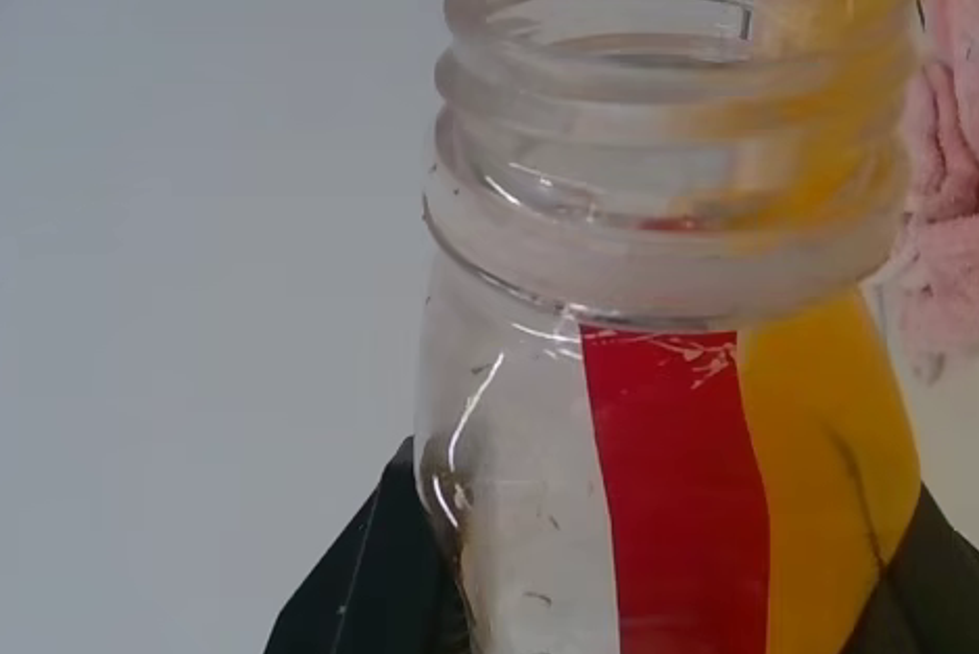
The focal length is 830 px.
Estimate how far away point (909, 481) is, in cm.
6.7
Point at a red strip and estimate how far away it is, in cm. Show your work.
Pixel: (685, 494)
Edges: (618, 599), (766, 588)
Apparent size = √((766 − 618)² + (599 − 588)²) = 148 px
Real size ≈ 1.1 cm
Depth = focal length × real size / apparent size = 830 × 1.1 / 148 = 6.2 cm
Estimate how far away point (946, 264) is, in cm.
36.2
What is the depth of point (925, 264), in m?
0.371
